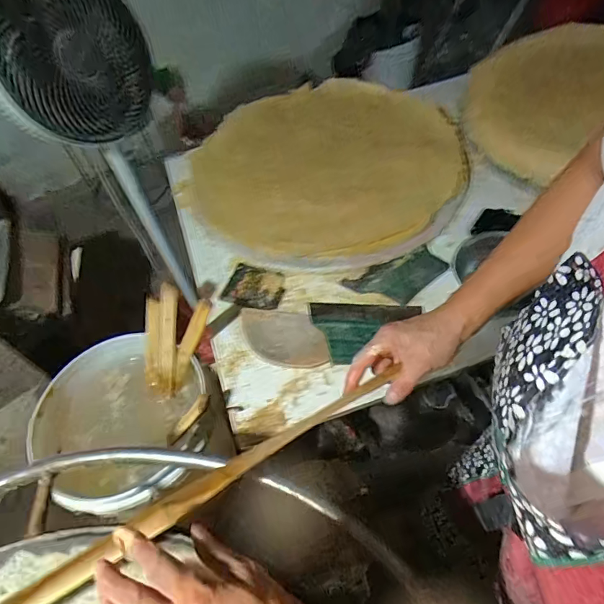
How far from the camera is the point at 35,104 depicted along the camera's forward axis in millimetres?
729

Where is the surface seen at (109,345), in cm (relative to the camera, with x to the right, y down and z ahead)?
(-35.0, 7.9, 77.7)

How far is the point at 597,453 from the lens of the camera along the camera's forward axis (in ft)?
0.733

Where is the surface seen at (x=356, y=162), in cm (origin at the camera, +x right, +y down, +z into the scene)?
(13.6, -34.9, 107.4)

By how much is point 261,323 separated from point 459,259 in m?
0.365

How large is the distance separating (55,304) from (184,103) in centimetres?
105.6

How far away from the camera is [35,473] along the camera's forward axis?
49.9cm

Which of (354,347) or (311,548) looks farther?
(311,548)

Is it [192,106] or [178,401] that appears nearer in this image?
[178,401]

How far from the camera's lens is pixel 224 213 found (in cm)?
90.8

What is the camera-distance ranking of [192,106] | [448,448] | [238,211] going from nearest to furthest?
[238,211] < [448,448] < [192,106]

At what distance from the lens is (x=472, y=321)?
1.455 ft

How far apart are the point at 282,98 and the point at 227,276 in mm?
574

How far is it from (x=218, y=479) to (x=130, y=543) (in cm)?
10.2

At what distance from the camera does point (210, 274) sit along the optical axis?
0.876 m

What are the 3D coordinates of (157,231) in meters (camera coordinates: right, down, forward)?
(-0.470, -0.231, 1.394)

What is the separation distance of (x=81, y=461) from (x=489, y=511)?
1.568 feet

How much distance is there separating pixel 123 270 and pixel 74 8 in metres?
0.859

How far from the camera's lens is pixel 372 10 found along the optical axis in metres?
2.133

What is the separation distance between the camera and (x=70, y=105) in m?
0.786

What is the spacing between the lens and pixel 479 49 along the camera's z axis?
2153mm

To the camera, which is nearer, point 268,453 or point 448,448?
point 268,453

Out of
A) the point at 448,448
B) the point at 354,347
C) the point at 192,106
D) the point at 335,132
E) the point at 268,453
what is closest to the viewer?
the point at 268,453
